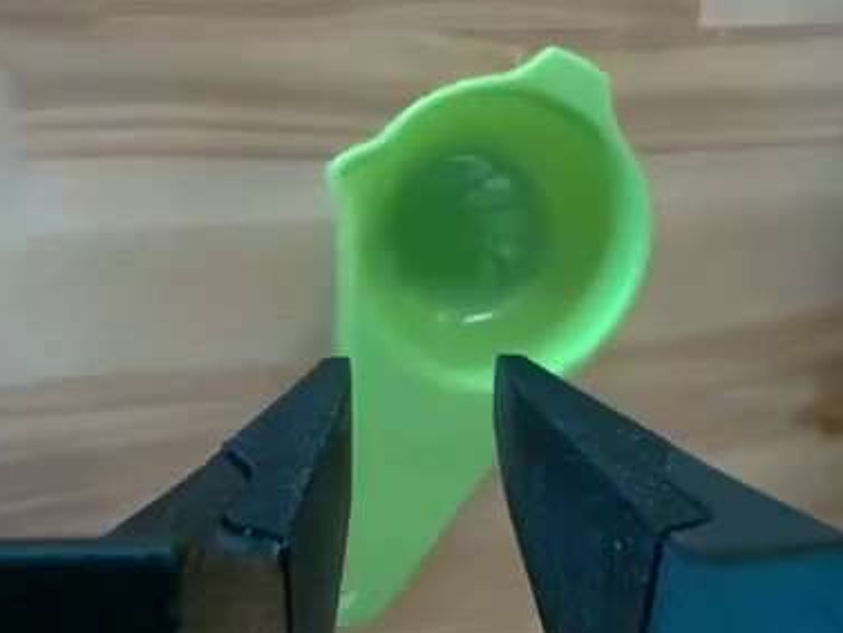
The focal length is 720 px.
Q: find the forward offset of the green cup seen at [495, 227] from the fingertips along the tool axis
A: 7.6 centimetres
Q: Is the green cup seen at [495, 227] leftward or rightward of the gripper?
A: Right
